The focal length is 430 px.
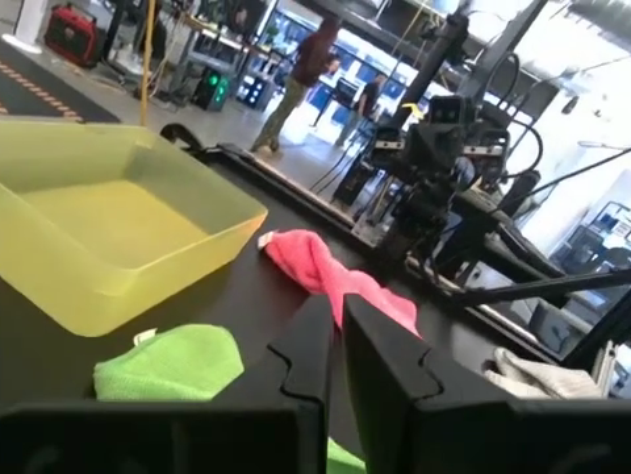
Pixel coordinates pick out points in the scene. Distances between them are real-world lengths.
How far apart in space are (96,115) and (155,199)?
333.1 cm

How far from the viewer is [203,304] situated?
0.40m

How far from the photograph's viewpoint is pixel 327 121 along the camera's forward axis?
17.083 ft

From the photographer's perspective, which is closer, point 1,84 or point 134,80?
point 1,84

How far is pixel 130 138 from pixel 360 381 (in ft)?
1.61

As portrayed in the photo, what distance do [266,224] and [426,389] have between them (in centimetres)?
60.8

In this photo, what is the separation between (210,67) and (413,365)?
5.54 metres

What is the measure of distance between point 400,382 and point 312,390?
1.4cm

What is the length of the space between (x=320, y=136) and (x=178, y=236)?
4933 millimetres

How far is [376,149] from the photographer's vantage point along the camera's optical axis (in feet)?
2.09

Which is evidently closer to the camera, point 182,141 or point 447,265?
point 182,141

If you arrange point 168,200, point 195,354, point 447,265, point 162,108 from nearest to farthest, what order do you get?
point 195,354 → point 168,200 → point 447,265 → point 162,108

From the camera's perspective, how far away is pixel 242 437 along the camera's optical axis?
3.5 centimetres

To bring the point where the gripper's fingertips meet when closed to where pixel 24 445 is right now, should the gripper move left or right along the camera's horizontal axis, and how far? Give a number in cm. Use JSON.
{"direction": "left", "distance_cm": 3.1}

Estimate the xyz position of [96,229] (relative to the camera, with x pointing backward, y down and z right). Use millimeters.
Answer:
(-405, -7, -213)

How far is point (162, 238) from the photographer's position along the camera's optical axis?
1.490ft

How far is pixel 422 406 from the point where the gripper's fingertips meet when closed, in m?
0.05

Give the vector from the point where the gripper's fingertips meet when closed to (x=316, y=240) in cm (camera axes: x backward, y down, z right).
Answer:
(-41.6, -1.6, -0.5)

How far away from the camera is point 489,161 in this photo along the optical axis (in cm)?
55.5

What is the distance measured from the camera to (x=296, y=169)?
4547 mm

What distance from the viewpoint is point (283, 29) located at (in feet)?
17.02

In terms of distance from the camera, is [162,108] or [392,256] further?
[162,108]

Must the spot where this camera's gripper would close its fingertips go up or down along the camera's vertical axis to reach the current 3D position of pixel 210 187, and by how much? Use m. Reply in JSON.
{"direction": "up", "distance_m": 0.078}

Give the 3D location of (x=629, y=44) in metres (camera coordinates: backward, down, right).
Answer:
(-4.549, -2.013, 3.274)

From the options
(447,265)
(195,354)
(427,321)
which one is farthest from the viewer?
(447,265)

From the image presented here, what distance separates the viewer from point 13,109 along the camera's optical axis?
2643mm

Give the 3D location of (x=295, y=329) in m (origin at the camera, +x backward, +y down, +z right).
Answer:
(-0.083, 0.018, -0.004)
